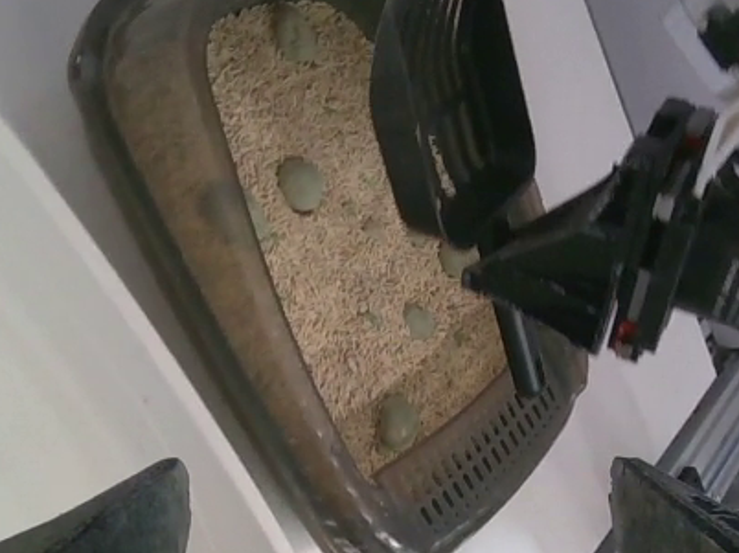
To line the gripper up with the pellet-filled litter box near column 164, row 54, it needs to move 10.0 cm left.
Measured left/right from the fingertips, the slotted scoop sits 2.6 cm right.
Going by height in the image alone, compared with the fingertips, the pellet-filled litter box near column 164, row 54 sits higher.
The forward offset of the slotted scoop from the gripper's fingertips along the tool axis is 24.8 cm.
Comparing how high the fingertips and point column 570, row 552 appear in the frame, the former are higher.
